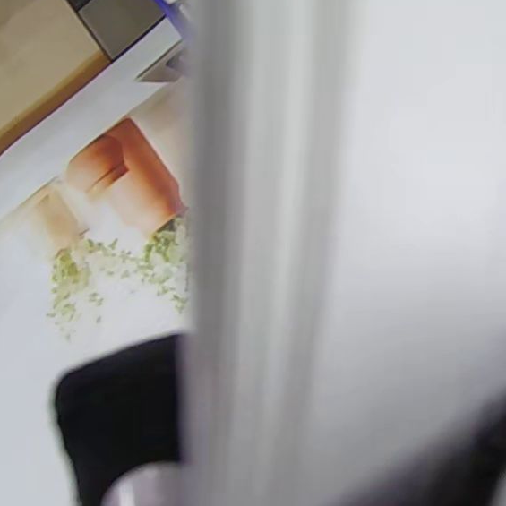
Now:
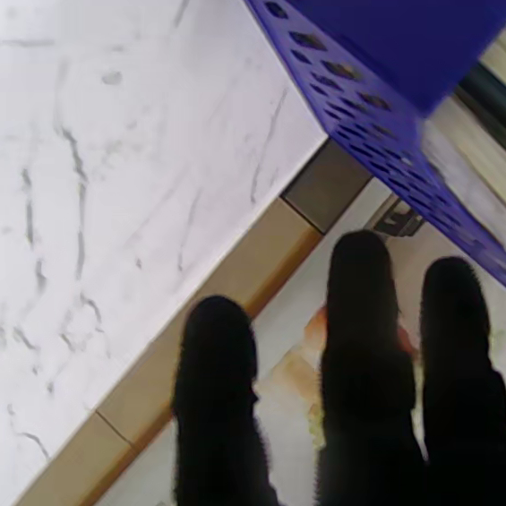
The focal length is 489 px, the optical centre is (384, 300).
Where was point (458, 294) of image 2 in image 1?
moved
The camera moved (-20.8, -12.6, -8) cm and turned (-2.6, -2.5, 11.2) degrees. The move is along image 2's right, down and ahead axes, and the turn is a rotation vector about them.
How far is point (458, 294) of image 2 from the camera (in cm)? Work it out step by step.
Same point in image 1: it moved, so can't triangulate
Estimated depth: about 11.5 cm
